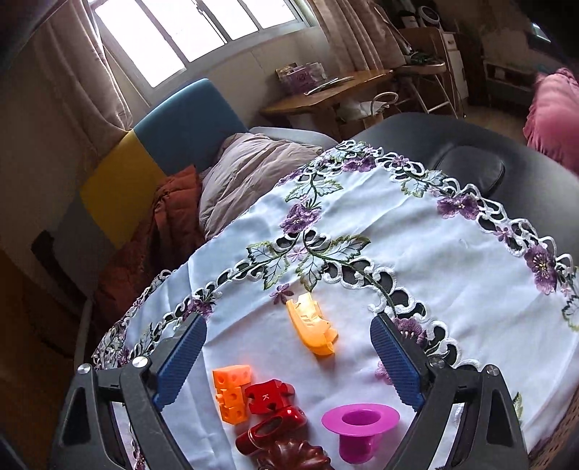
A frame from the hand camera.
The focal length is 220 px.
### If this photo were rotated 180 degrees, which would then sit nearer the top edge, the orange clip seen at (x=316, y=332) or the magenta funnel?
the magenta funnel

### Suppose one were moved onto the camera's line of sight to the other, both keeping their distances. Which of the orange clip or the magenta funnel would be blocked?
the orange clip

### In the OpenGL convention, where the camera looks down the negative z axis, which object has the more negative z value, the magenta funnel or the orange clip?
the orange clip

